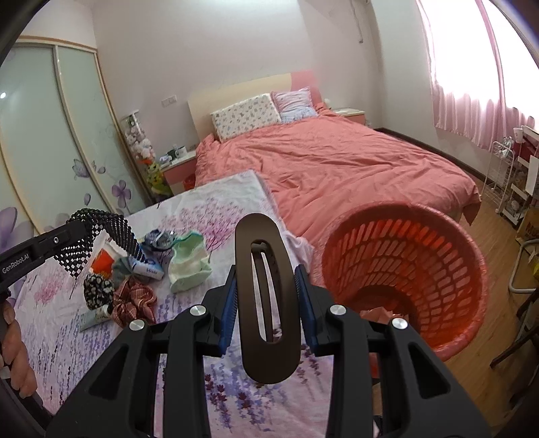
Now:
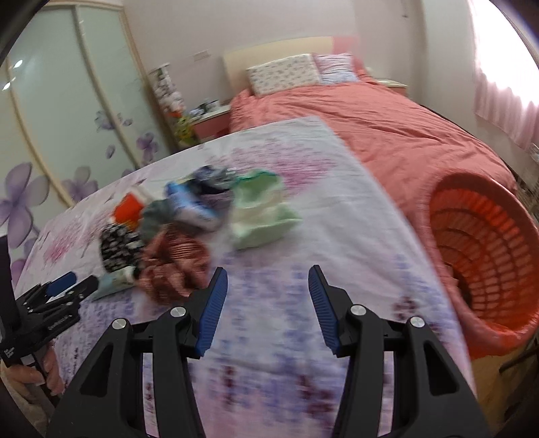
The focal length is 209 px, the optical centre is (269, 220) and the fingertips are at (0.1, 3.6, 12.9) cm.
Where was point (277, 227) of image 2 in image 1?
[197, 277]
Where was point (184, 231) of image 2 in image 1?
[139, 280]
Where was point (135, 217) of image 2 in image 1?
[108, 269]
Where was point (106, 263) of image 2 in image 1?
[89, 303]
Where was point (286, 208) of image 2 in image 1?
[204, 262]
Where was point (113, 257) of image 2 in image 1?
[94, 298]
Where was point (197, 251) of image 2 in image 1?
[147, 294]
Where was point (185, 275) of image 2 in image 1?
[139, 309]
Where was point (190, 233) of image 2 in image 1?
[144, 282]
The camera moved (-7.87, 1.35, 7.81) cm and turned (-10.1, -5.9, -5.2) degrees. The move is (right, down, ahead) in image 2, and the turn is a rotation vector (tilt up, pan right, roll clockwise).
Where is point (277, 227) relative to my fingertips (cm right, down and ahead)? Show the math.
In image 1: (197, 277)
Lens distortion: too large to triangulate
Estimated depth ≈ 19.0 cm
Right of the camera = (x - centre x) × depth / focal length = (277 - 269) × 19.0 / 209 = 0.7 cm
Down from the camera = (y - centre y) × depth / focal length = (227 - 220) × 19.0 / 209 = 0.6 cm
Offset = (right, down, depth) - fingertips = (0.7, 0.6, 19.0) - (0.1, 3.6, 12.9) = (0.6, -3.0, 6.1) cm
Between the fingers? no
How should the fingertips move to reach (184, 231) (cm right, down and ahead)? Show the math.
In image 1: (139, 280)
Lens distortion: too large to triangulate
Estimated depth ≈ 20.2 cm
Right of the camera ≈ -8.7 cm
Down from the camera ≈ 1.2 cm
Offset = (right, down, depth) - fingertips = (-8.7, 1.2, 20.2) - (0.1, 3.6, 12.9) = (-8.8, -2.4, 7.3) cm
Between the fingers? no
